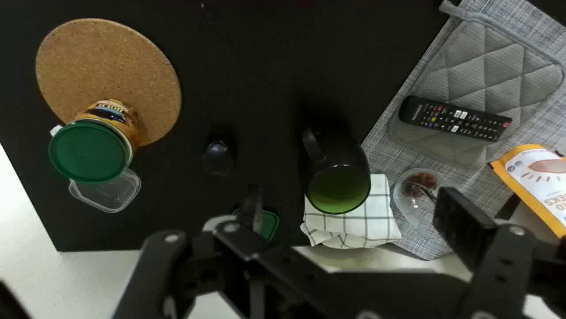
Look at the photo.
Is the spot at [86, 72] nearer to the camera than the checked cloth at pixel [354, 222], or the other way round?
the spot at [86, 72]
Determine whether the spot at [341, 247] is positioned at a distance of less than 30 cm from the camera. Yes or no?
no
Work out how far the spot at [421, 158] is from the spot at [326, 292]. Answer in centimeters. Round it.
53 cm
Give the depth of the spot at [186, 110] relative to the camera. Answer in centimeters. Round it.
47 cm
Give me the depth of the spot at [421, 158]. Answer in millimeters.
556 mm
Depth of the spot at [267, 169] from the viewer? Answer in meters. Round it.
0.55 m
